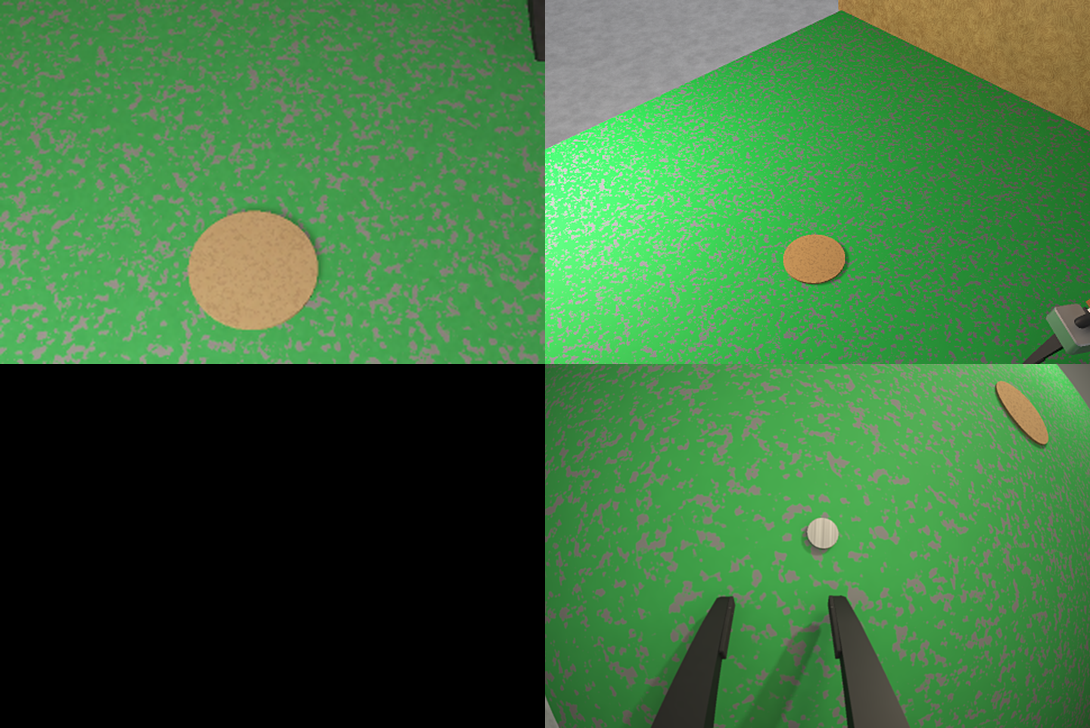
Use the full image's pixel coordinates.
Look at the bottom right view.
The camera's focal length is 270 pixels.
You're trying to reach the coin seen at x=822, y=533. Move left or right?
right
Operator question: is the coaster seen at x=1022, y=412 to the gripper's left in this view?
no
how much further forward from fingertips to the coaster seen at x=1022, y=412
18.0 cm
